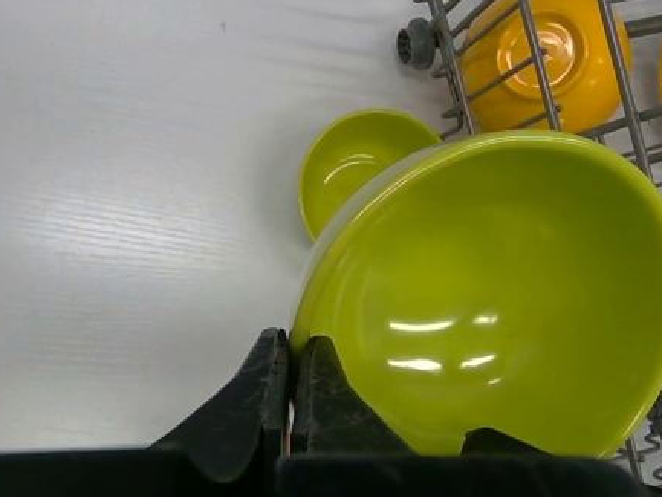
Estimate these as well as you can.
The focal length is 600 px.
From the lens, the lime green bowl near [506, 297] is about 19 cm away.
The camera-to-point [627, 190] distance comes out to 15 cm.
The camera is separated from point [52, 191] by 40 cm.
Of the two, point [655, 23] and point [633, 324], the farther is point [655, 23].
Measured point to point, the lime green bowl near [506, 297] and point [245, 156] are 27 cm apart.
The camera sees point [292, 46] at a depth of 44 cm.
